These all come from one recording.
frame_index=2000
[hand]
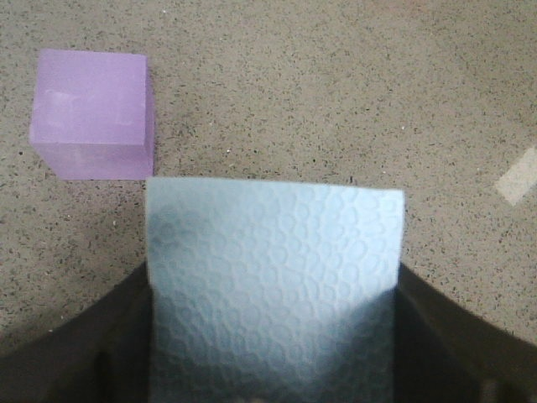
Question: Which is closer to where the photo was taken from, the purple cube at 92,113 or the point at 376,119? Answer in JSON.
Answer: {"result": "purple cube at 92,113"}

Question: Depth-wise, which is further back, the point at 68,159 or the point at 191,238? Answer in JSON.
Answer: {"result": "point at 68,159"}

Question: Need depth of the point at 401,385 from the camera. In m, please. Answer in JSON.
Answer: {"result_m": 0.090}

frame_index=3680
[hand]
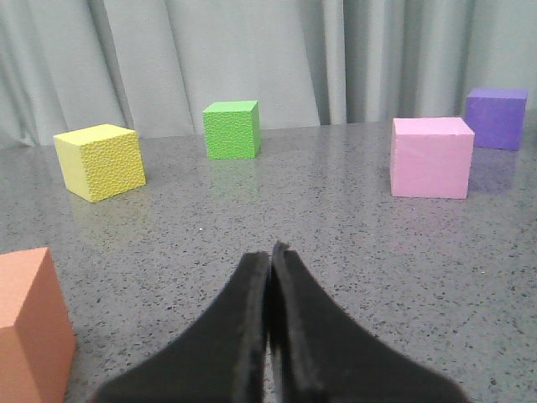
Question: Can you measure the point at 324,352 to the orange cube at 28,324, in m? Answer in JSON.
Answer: {"result_m": 0.146}

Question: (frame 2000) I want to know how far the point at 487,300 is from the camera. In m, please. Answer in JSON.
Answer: {"result_m": 0.305}

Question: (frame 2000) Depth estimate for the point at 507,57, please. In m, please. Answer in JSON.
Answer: {"result_m": 0.392}

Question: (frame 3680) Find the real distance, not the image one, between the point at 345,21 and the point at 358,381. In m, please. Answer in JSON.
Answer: {"result_m": 0.626}

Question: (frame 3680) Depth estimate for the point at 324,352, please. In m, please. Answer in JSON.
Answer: {"result_m": 0.067}

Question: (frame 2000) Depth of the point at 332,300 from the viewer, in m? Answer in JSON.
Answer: {"result_m": 0.093}

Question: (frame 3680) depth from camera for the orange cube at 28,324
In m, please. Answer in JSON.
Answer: {"result_m": 0.165}

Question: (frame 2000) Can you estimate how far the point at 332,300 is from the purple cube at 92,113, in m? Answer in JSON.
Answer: {"result_m": 0.188}

